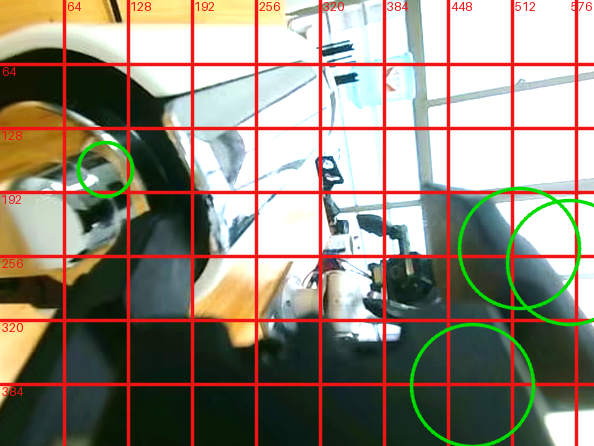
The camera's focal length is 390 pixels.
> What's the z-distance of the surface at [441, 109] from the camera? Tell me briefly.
Roughly 84.5 in from the viewpoint.
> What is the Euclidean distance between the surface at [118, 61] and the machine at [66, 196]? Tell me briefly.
Approximately 1.6 in.
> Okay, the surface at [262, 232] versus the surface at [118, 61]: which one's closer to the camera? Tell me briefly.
The surface at [118, 61], by the look of it.
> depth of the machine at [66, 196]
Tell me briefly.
Depth: 4.3 in.
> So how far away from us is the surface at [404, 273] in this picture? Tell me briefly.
Close to 18.4 in.
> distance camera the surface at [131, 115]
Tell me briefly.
Estimated at 4.6 in.
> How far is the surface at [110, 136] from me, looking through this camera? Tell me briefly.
The camera is 4.5 in from the surface at [110, 136].
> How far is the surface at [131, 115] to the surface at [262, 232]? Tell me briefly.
roughly 22.0 in
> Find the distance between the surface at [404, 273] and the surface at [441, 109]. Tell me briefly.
About 75.9 in, straight-line.
